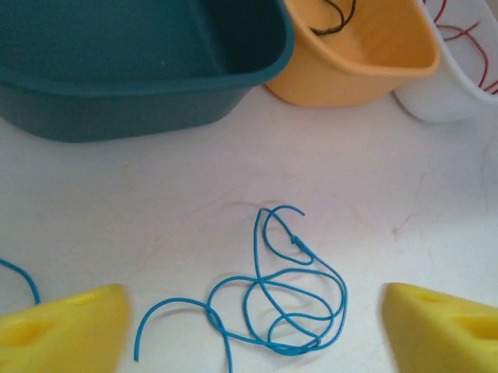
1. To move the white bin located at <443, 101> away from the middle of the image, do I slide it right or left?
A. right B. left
A.
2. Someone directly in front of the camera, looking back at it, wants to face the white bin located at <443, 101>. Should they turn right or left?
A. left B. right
A.
